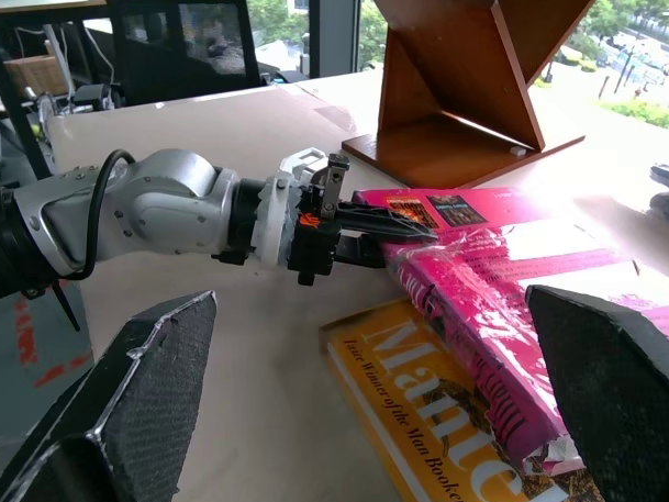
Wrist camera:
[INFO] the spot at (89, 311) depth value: 30.6 centimeters
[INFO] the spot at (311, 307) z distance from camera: 32.1 centimeters
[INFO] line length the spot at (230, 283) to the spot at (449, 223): 17.3 centimeters
